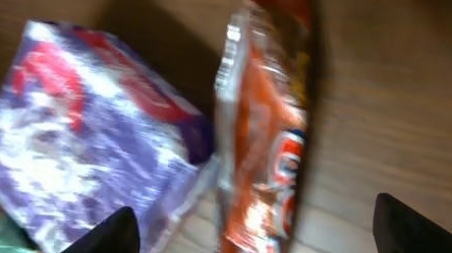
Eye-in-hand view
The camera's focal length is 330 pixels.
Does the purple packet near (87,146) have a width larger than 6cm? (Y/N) Y.
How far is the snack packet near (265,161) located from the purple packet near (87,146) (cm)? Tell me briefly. Looks like 9.3cm.
